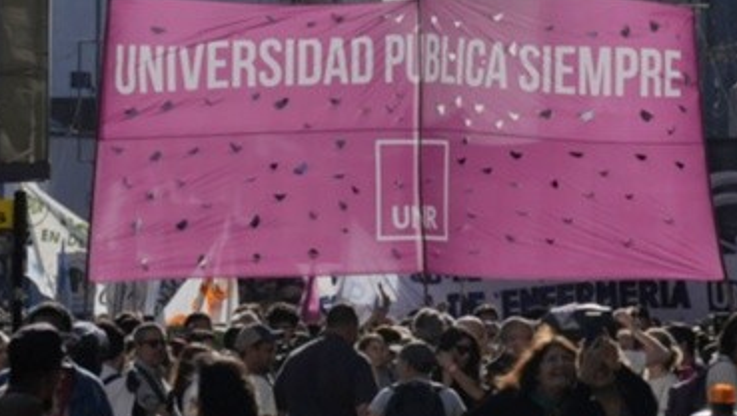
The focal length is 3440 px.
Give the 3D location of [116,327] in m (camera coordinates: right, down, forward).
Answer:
(-1.63, 0.77, 22.40)

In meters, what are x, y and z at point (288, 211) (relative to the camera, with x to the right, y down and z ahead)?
(-0.55, 0.02, 23.52)

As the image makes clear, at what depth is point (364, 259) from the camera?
913 inches

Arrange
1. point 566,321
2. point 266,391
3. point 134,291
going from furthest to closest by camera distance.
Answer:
point 134,291 → point 266,391 → point 566,321

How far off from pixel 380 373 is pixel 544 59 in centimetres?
313

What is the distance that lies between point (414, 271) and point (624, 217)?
6.00 feet

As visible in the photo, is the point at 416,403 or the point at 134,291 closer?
the point at 416,403

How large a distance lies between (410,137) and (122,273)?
2.25 meters

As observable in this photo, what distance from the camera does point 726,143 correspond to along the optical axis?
1111 inches

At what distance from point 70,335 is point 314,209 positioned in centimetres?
489

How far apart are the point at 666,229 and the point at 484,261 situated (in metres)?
1.54

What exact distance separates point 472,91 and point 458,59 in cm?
24

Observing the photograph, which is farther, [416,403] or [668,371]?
[668,371]

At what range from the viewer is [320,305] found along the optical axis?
117ft

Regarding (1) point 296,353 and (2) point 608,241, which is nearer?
(1) point 296,353

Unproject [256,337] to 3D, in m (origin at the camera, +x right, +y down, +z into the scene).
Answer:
(-0.64, 0.73, 19.63)

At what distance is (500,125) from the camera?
78.6 feet

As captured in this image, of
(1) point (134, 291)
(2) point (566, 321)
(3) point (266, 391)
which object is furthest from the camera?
(1) point (134, 291)

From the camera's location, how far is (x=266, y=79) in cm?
2405

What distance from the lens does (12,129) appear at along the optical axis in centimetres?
4587

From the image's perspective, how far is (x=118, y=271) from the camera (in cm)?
2394

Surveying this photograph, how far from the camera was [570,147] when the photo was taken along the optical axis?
949 inches

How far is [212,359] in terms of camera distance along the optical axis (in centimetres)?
1174
